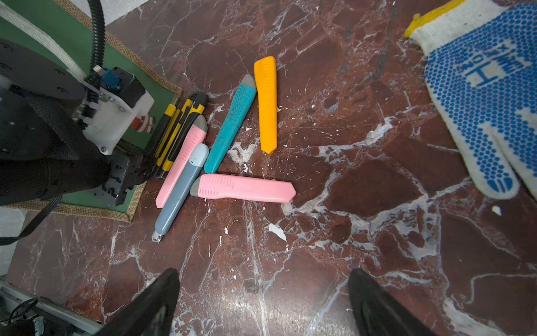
Q: How far does the art knife at x=168, y=112 sit to either side of the jaws in cm?
A: Looks like 16.6 centimetres left.
Q: From the wrist camera's point of view, how high or low is the art knife at x=168, y=112 relative to the gripper's aim in cm?
A: Approximately 2.3 centimetres up.
